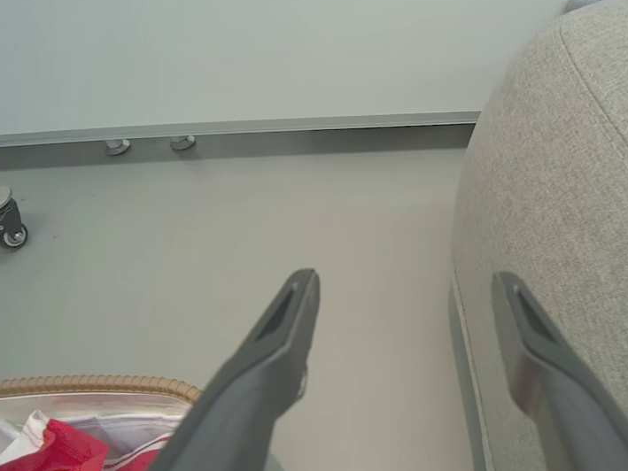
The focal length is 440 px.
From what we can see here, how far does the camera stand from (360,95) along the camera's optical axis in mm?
592

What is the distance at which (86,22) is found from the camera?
0.55 meters

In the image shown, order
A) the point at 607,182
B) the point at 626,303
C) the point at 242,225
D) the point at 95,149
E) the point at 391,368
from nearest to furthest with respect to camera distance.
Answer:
the point at 626,303 → the point at 607,182 → the point at 391,368 → the point at 242,225 → the point at 95,149

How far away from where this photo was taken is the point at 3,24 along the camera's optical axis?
0.56 meters

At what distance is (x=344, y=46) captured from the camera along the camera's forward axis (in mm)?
543

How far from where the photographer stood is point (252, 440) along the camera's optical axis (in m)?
0.07

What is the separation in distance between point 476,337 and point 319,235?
319 millimetres

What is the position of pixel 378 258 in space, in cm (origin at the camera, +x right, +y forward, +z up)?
(8.3, 54.6, -2.9)

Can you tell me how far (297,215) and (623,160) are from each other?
47.5 cm

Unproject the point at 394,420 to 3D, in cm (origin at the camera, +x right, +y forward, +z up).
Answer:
(7.9, 41.6, -18.3)

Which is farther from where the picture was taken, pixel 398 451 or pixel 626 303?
pixel 398 451

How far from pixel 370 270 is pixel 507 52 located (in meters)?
0.33

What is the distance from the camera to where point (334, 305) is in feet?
1.68

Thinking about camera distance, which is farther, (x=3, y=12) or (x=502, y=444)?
(x=3, y=12)

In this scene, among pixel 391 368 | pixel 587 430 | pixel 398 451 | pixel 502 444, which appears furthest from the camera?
pixel 391 368

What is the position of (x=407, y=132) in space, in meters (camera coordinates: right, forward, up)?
(0.155, 0.704, 0.170)

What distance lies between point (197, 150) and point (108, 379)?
475 millimetres

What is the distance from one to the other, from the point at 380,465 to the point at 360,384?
3.16 inches

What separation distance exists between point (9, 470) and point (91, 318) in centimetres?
25.7

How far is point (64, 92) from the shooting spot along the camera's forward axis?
0.63 meters

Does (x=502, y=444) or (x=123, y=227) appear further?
(x=123, y=227)

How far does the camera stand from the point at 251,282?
1.816 ft

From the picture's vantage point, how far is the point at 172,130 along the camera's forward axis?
0.67 m
